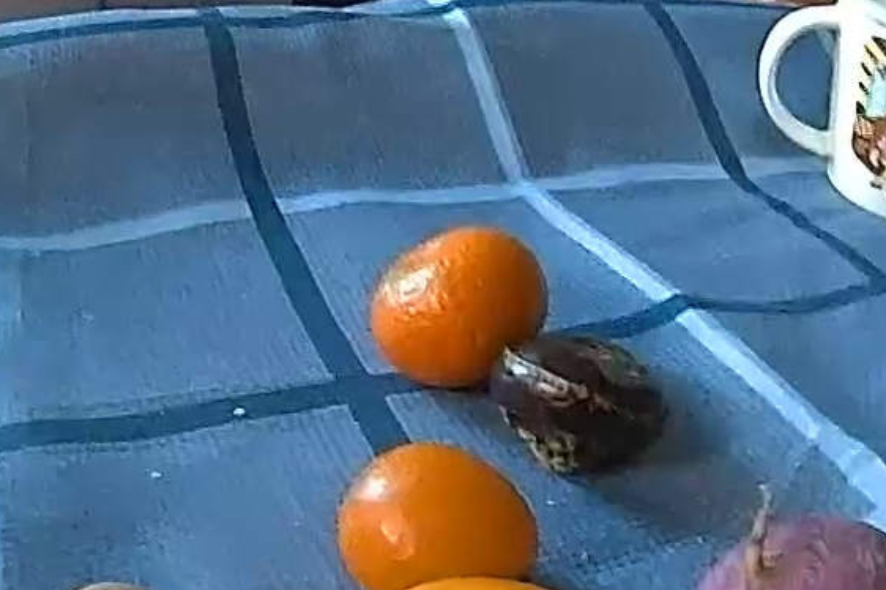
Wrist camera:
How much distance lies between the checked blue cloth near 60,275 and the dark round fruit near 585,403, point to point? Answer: 176 millimeters.
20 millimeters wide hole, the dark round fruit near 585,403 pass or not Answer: No.
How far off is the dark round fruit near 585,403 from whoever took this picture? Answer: 226 millimeters.
